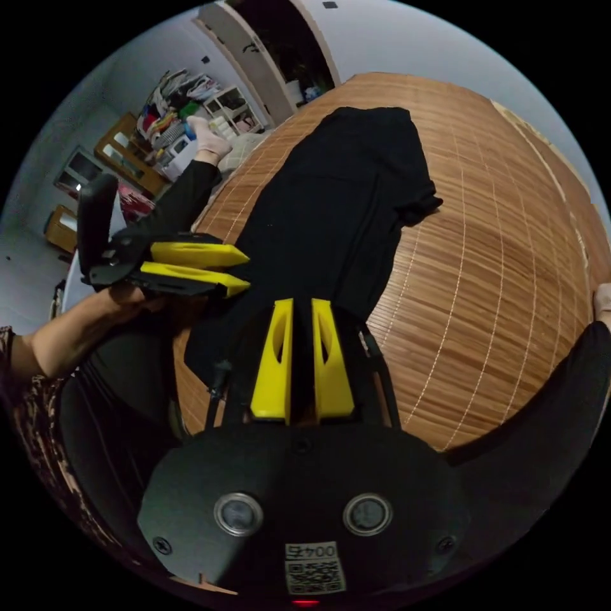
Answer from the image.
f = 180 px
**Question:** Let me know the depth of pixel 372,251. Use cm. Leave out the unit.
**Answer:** 19.6

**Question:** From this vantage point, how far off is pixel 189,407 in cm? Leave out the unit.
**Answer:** 25.8

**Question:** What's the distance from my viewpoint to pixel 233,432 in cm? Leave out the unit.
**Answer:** 4.7

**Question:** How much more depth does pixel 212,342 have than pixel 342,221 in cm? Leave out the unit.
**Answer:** 3.6

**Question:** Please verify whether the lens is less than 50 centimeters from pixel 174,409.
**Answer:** Yes.

